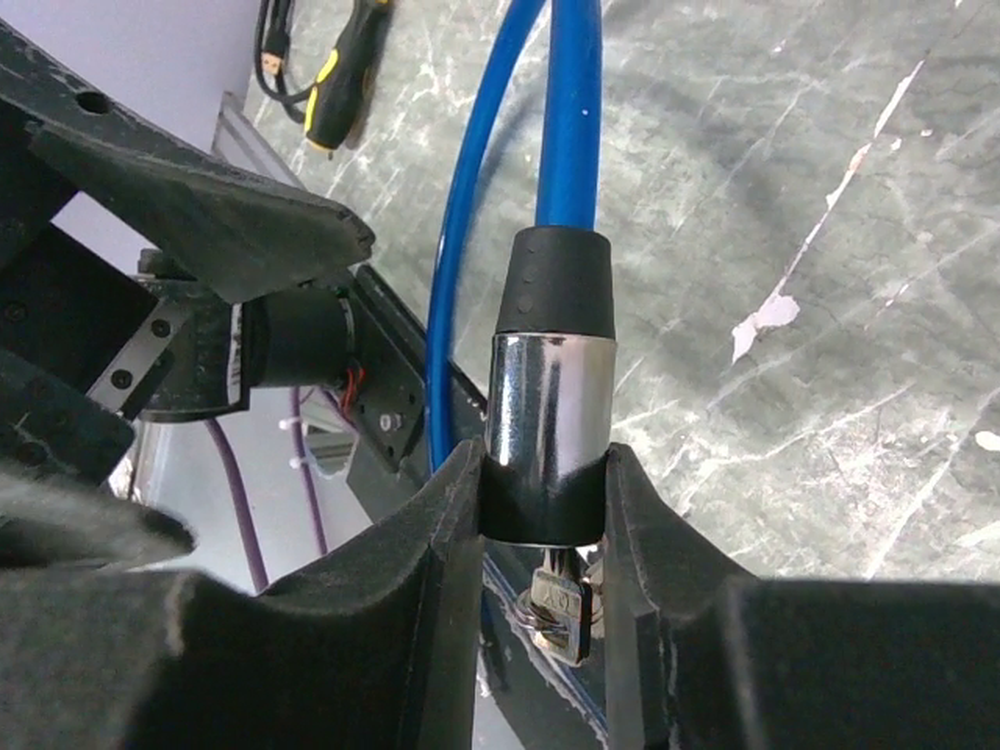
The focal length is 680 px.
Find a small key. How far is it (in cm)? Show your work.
Location: (560, 594)
Edge pixels: (556, 657), (563, 578)
Apparent span = √((563 - 556)² + (657 - 578)²) = 79 px
Actual span ≈ 1.6 cm
Depth = focal length · actual span / apparent span = 680 · 1.6 / 79 = 13.8 cm
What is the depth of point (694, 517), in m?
0.272
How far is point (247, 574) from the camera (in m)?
0.588
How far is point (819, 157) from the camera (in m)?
0.233
